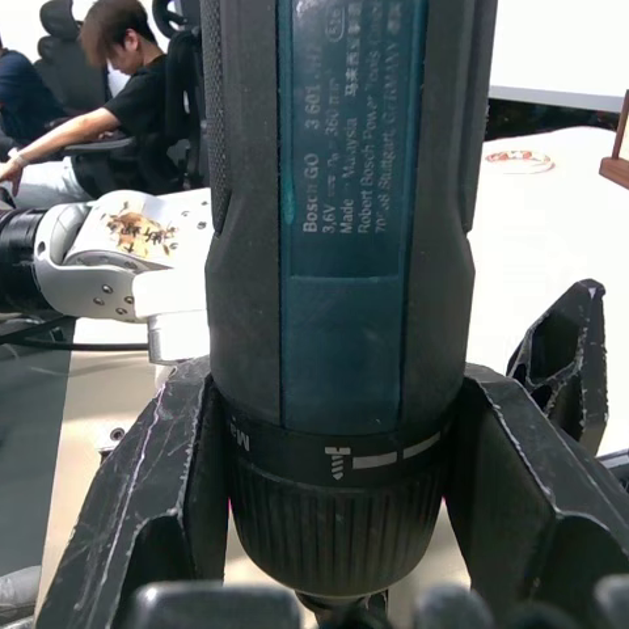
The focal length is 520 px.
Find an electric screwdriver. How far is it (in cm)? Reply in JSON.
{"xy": [347, 104], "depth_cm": 5.8}
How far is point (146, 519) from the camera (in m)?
0.06
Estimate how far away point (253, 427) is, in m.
0.07
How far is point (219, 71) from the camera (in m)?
0.06
